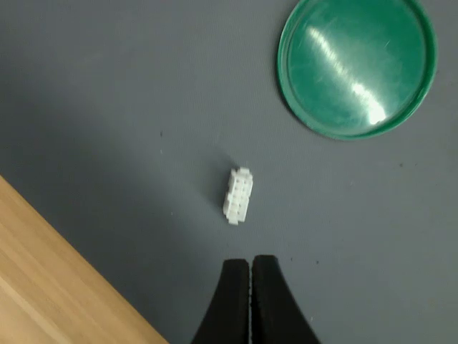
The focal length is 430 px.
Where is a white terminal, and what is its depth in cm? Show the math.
Position in the image: (238, 195)
Endpoints: (232, 223), (244, 167)
Size in pixels = √((244 − 232)² + (223 − 167)²) = 57 px
Physical size ≈ 3.1 cm
Distance from the camera = focal length × physical size / size in pixels = 430 × 3.1 / 57 = 23.4 cm
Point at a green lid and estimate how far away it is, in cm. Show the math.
Position in the image: (357, 67)
Endpoints: (276, 69), (435, 69)
Size in pixels = 435 − 276 = 159 px
Physical size ≈ 8.7 cm
Distance from the camera = focal length × physical size / size in pixels = 430 × 8.7 / 159 = 23.5 cm
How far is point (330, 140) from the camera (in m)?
0.245
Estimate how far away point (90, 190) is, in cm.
24.4
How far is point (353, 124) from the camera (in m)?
0.241
